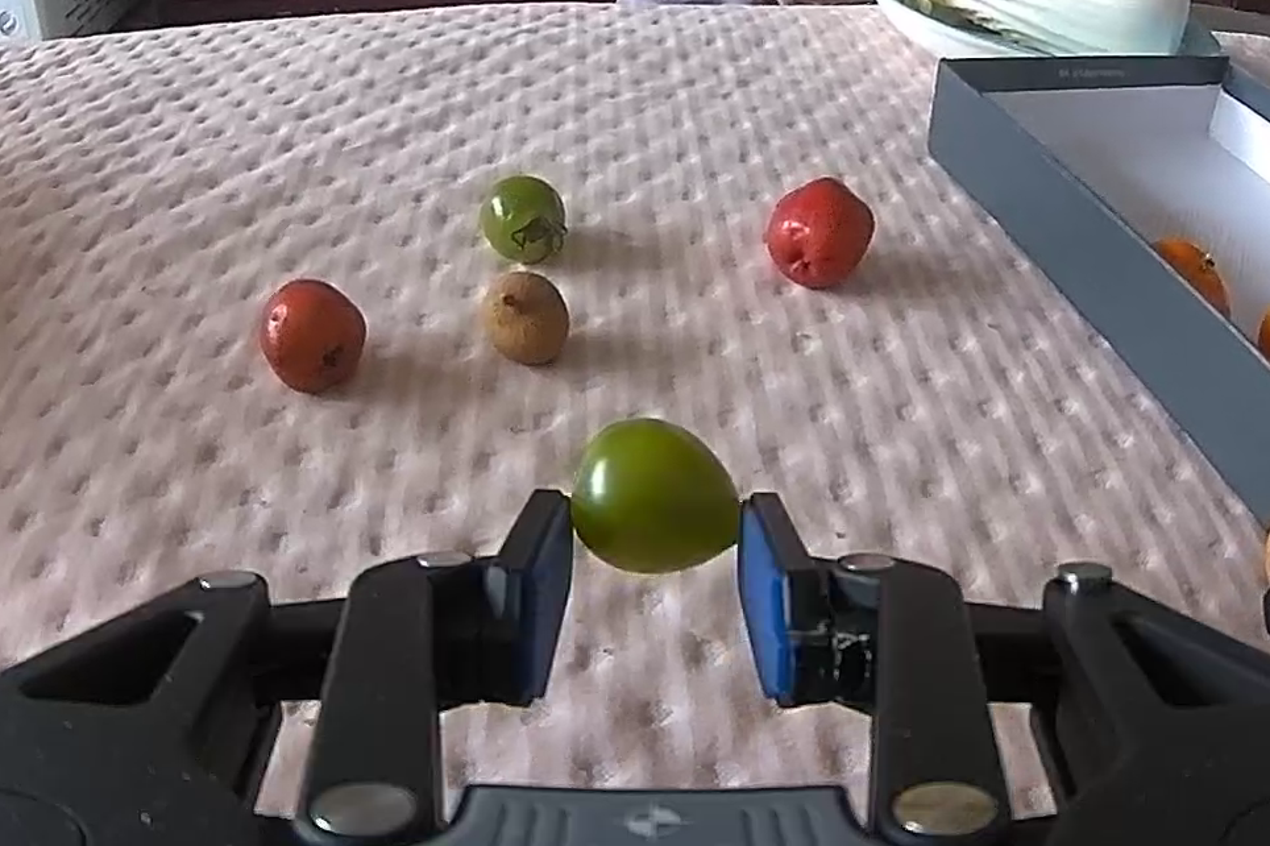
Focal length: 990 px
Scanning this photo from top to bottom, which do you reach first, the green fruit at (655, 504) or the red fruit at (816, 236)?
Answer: The red fruit
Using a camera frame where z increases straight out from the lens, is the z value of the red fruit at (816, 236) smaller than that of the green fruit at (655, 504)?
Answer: No
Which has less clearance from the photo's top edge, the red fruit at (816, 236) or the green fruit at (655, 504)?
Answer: The red fruit
